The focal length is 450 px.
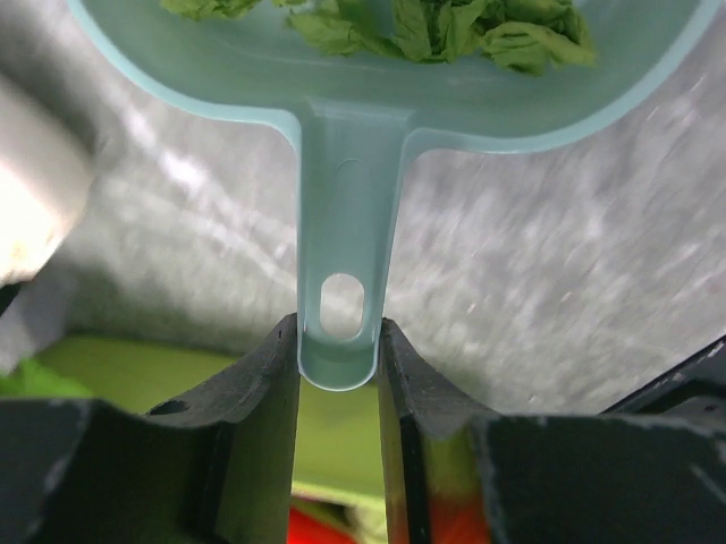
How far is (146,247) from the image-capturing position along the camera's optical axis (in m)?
0.23

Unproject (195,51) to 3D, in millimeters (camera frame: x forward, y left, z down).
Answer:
(112, 42, -57)

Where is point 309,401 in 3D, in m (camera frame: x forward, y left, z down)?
(0.263, 0.031, 0.075)

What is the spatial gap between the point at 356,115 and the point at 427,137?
0.02m

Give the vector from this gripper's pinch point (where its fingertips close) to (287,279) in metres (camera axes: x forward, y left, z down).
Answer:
(0.080, 0.032, -0.015)

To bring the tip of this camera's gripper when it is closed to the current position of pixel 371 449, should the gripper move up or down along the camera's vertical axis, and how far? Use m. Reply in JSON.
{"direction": "down", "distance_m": 0.077}

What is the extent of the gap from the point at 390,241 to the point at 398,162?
0.02m

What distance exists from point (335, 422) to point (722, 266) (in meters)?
0.20

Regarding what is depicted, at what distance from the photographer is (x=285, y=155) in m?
0.17

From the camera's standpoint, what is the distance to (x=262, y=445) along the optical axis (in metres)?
0.08

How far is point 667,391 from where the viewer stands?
251mm

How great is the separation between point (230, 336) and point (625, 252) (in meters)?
0.22

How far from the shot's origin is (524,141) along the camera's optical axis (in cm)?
10.0

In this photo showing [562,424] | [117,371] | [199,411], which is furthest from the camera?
[117,371]

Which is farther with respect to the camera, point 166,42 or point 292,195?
point 292,195

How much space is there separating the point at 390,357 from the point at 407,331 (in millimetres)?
141

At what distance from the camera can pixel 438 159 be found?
16.4 centimetres

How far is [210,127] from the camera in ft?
0.55

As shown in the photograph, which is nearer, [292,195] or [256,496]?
[256,496]

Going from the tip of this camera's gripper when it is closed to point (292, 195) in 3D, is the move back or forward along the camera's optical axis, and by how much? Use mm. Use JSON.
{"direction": "forward", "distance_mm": 38}

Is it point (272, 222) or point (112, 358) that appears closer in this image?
point (272, 222)

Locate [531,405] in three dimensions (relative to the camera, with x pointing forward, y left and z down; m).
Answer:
(0.287, -0.111, 0.085)

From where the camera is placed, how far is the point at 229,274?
9.16 inches

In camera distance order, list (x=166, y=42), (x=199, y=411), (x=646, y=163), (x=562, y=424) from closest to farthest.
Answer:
1. (x=562, y=424)
2. (x=199, y=411)
3. (x=166, y=42)
4. (x=646, y=163)

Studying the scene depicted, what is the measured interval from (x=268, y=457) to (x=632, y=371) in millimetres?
231

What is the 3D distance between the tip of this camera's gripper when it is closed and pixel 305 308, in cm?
2.3

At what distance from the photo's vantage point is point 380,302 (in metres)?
0.13
